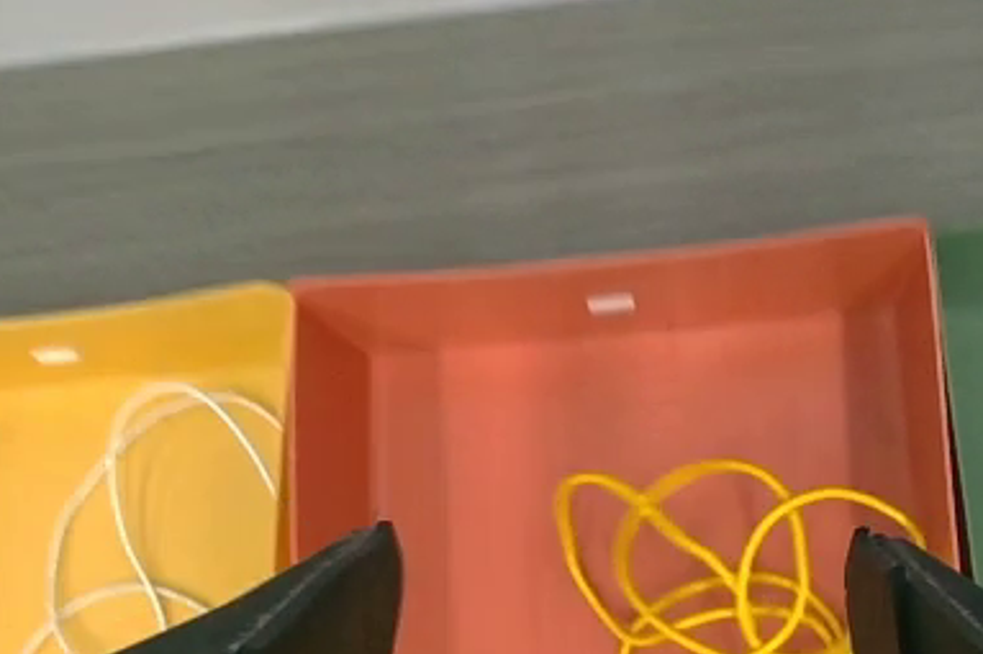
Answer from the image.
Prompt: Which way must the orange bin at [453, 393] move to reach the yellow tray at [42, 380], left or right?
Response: Left.

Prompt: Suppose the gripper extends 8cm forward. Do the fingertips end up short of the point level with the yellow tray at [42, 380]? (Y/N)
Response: Y.

